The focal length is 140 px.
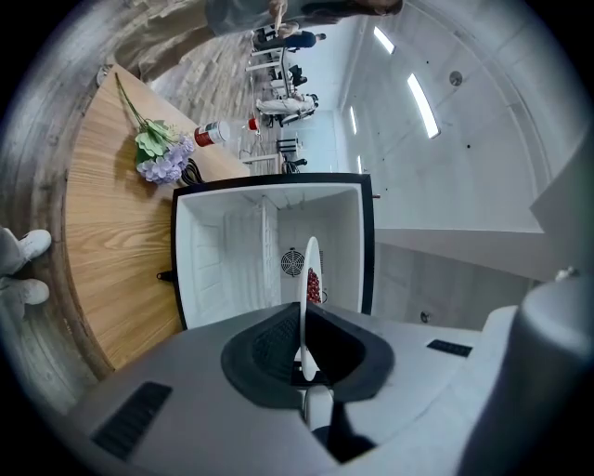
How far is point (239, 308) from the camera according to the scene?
0.447m

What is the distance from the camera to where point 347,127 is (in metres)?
4.469

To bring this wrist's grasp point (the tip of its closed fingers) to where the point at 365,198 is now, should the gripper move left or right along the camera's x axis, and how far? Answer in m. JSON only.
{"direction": "right", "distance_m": 0.118}

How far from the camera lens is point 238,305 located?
1.469 ft

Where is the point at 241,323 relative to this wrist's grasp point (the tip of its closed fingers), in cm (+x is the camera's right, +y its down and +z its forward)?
(-4.1, -0.2, -3.9)

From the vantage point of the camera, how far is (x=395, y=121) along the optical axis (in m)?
2.617

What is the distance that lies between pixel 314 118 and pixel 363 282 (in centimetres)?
636.4

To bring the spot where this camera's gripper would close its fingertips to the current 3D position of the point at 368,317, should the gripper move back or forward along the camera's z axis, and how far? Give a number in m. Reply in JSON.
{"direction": "back", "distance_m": 0.036}

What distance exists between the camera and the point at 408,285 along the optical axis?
2722mm

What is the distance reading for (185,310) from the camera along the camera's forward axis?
26.2 centimetres

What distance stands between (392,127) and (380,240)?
136.14 inches

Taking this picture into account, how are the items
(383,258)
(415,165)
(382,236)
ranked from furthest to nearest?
(383,258)
(415,165)
(382,236)

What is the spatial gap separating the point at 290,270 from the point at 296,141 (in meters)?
5.211

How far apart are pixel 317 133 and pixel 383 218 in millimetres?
3839

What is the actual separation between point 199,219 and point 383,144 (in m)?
4.997

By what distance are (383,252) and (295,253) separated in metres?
4.246

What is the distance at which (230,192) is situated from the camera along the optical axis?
0.265 m

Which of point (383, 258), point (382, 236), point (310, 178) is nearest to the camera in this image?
point (310, 178)

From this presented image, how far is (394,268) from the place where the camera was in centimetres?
329.6

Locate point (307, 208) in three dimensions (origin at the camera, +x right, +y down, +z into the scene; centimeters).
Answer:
(2.7, -8.2, 41.1)

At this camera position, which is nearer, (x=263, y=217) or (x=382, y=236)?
(x=263, y=217)

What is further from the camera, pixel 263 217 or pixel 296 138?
pixel 296 138

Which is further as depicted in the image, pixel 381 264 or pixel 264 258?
pixel 381 264

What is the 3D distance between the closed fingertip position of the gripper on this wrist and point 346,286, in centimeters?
24.0

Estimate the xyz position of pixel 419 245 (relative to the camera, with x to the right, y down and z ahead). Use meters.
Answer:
(1.146, 0.091, 1.083)

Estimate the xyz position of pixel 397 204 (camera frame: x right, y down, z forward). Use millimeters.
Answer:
(2623, -856, 3223)

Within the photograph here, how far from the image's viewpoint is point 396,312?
2979 mm
